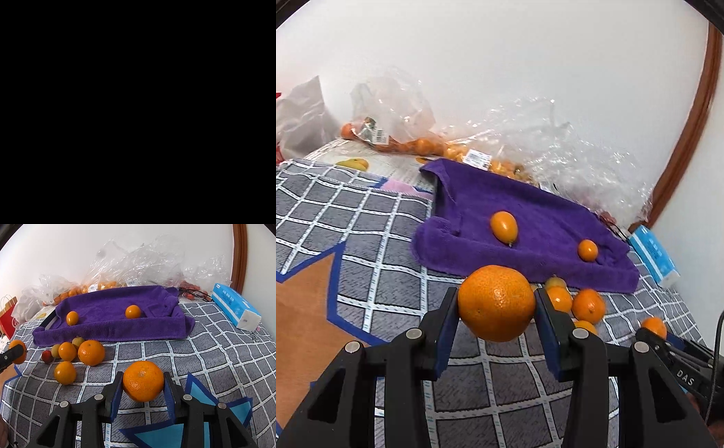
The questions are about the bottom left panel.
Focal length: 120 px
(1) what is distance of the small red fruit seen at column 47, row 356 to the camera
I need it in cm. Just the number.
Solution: 16.6
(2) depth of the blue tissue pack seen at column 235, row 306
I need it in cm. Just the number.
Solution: 20.1
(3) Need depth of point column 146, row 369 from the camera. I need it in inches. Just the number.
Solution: 4.0
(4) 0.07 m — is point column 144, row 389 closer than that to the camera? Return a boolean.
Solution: false
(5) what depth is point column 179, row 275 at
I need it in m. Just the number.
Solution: 0.327
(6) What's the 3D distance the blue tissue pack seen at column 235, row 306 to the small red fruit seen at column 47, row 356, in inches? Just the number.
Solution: 16.0
